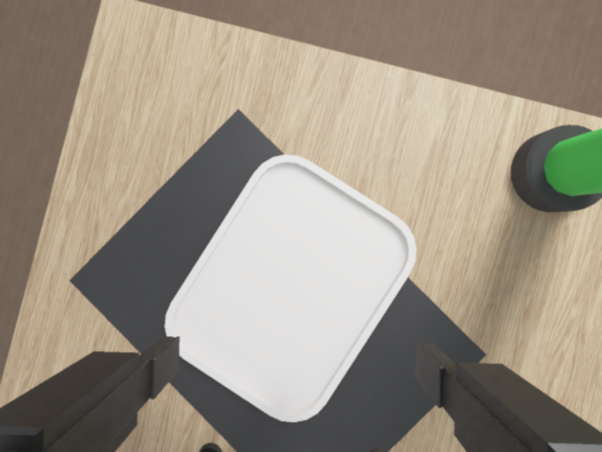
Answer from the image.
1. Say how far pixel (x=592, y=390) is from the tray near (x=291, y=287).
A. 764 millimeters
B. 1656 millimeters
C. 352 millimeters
C
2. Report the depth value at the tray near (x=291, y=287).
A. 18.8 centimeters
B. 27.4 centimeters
B
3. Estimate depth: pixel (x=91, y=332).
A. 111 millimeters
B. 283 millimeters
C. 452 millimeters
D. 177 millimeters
B
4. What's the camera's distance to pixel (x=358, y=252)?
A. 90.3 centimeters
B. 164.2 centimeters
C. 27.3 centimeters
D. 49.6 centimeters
C
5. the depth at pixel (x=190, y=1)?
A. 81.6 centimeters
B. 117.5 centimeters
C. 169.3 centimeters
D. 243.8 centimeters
B
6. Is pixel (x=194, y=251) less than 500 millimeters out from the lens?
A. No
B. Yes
B
